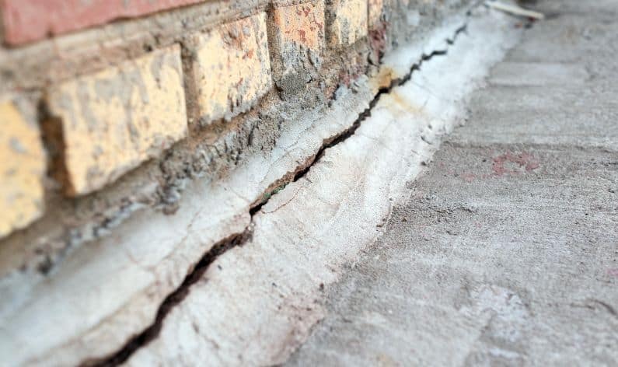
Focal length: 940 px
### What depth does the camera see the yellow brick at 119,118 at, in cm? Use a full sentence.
Seen from the camera, the yellow brick at 119,118 lies at a depth of 70.7 centimetres.

